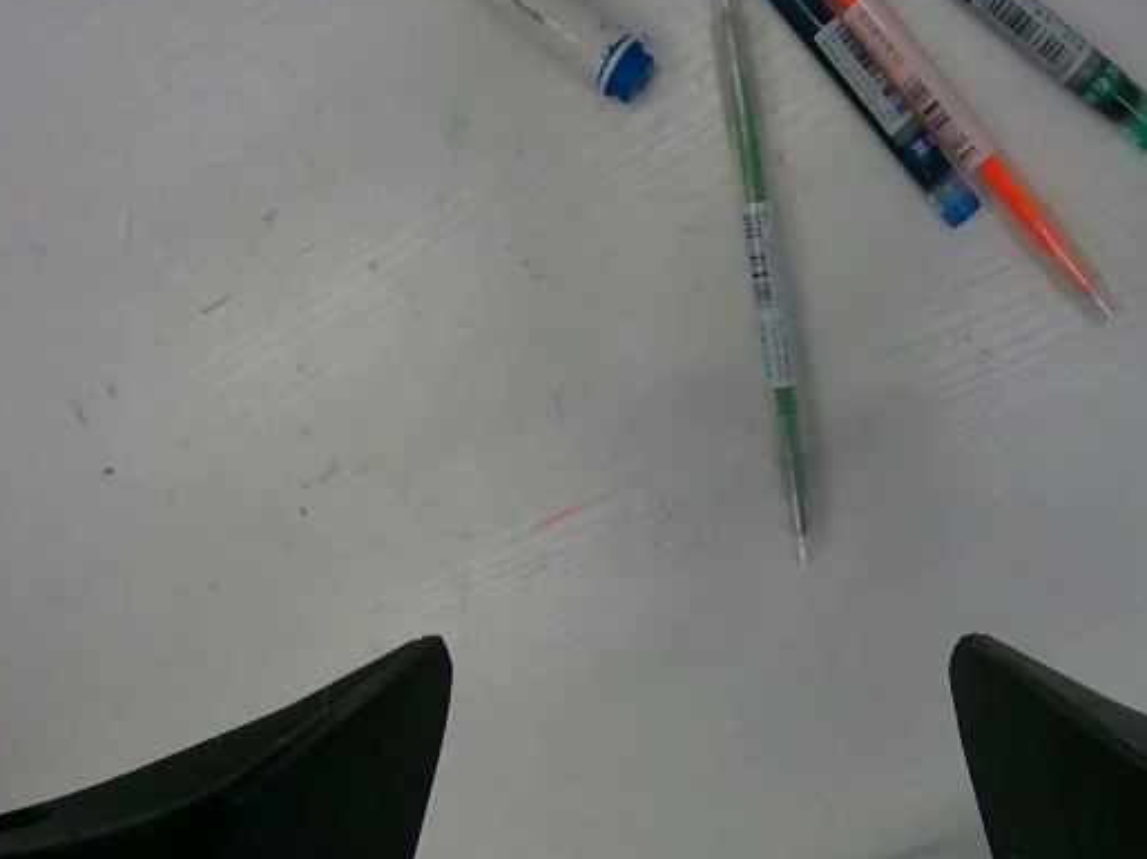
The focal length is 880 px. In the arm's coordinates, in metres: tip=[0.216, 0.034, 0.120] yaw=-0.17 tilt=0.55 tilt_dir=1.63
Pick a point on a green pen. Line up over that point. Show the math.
Green pen: at (762, 264)
Where the gripper would land: (756, 453)
Error right in the picture: about 0.000 m
Error up in the picture: about 0.052 m
Picture right, in the arm's axes = (cos(yaw), sin(yaw)) = (cos(-0.17), sin(-0.17)) = (0.986, -0.169)
Picture up, in the arm's axes = (-sin(yaw), cos(yaw)) = (0.169, 0.986)
Move = error right * picture right + error up * picture up = 0.000 * (0.986, -0.169) + 0.052 * (0.169, 0.986) = (0.009, 0.051) m
Target = tip + move = (0.216, 0.034) + (0.009, 0.051) = (0.225, 0.085) m
Length of the move = sqrt(0.009^2 + 0.051^2) = 0.052 m
Lined up before the move (within 0.02 m)? 0.052 >= 0.02, so no
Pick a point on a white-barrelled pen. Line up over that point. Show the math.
White-barrelled pen: at (545, 12)
Where the gripper would land: (756, 453)
Error right in the picture: about -0.055 m
Error up in the picture: about 0.113 m
Picture right, in the arm's axes = (cos(yaw), sin(yaw)) = (cos(-0.17), sin(-0.17)) = (0.986, -0.169)
Picture up, in the arm's axes = (-sin(yaw), cos(yaw)) = (0.169, 0.986)
Move = error right * picture right + error up * picture up = -0.055 * (0.986, -0.169) + 0.113 * (0.169, 0.986) = (-0.035, 0.121) m
Target = tip + move = (0.216, 0.034) + (-0.035, 0.121) = (0.181, 0.155) m
Length of the move = sqrt((-0.035)^2 + 0.121^2) = 0.126 m
Lined up before the move (within 0.02 m)? 0.126 >= 0.02, so no
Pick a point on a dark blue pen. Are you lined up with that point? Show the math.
Dark blue pen: at (869, 94)
Where the gripper would land: (756, 453)
Error right in the picture: about 0.026 m
Error up in the picture: about 0.093 m
Picture right, in the arm's axes = (cos(yaw), sin(yaw)) = (cos(-0.17), sin(-0.17)) = (0.986, -0.169)
Picture up, in the arm's axes = (-sin(yaw), cos(yaw)) = (0.169, 0.986)
Move = error right * picture right + error up * picture up = 0.026 * (0.986, -0.169) + 0.093 * (0.169, 0.986) = (0.041, 0.087) m
Target = tip + move = (0.216, 0.034) + (0.041, 0.087) = (0.257, 0.121) m
Length of the move = sqrt(0.041^2 + 0.087^2) = 0.096 m
Lined up (within 0.02 m)? 0.096 >= 0.02, so no
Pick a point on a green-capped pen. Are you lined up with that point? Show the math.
Green-capped pen: at (1070, 47)
Where the gripper would land: (756, 453)
Error right in the picture: about 0.072 m
Error up in the picture: about 0.103 m
Picture right, in the arm's axes = (cos(yaw), sin(yaw)) = (cos(-0.17), sin(-0.17)) = (0.986, -0.169)
Picture up, in the arm's axes = (-sin(yaw), cos(yaw)) = (0.169, 0.986)
Move = error right * picture right + error up * picture up = 0.072 * (0.986, -0.169) + 0.103 * (0.169, 0.986) = (0.088, 0.089) m
Target = tip + move = (0.216, 0.034) + (0.088, 0.089) = (0.304, 0.123) m
Length of the move = sqrt(0.088^2 + 0.089^2) = 0.125 m
Lined up (within 0.02 m)? 0.125 >= 0.02, so no
